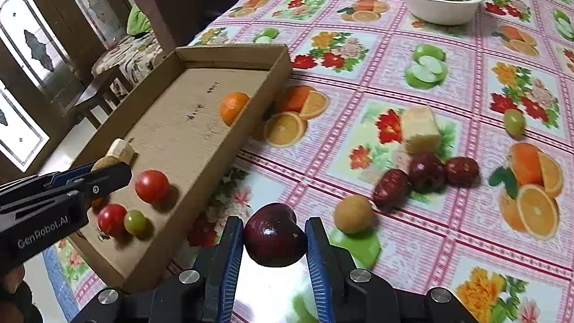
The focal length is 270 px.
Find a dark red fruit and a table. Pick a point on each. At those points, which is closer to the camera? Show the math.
Dark red fruit: pixel (274, 234), depth: about 11.3 cm
Table: pixel (464, 248), depth: about 14.4 cm
Comparison: 11.3 < 14.4
Closer: dark red fruit
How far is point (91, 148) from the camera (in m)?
0.307
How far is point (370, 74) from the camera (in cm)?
28.1
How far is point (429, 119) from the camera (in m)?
0.187
